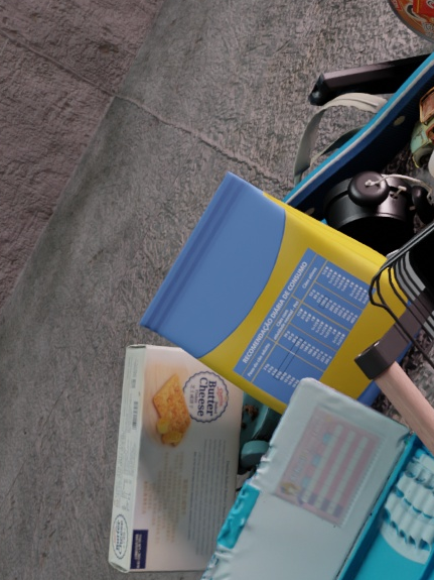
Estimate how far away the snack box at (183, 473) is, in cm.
88.2
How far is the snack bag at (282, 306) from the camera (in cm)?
80.2
